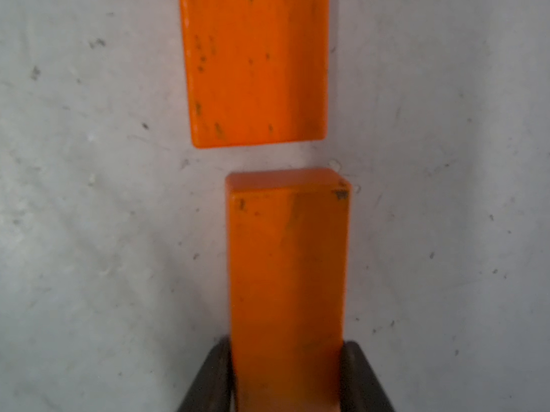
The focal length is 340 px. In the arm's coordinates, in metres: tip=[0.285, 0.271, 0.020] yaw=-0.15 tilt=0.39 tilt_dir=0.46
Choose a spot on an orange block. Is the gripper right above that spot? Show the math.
Orange block: at (289, 206)
Spot straight below the gripper: (286, 361)
Offset right in the image ~ -0.003 m
Offset up in the image ~ 0.047 m
Image right, in the arm's axes = (cos(yaw), sin(yaw)) = (cos(-0.15), sin(-0.15)) = (0.989, -0.149)
Image up, in the arm's axes = (-sin(yaw), cos(yaw)) = (0.149, 0.989)
Move = offset right * image right + offset up * image up = -0.003 * (0.989, -0.149) + 0.047 * (0.149, 0.989) = (0.004, 0.047) m
New position = tip + move = (0.285, 0.271) + (0.004, 0.047) = (0.289, 0.318) m
Length of the move = sqrt(0.004**2 + 0.047**2) = 0.047 m
Lined up (within 0.02 m)? 0.047 >= 0.02, so no
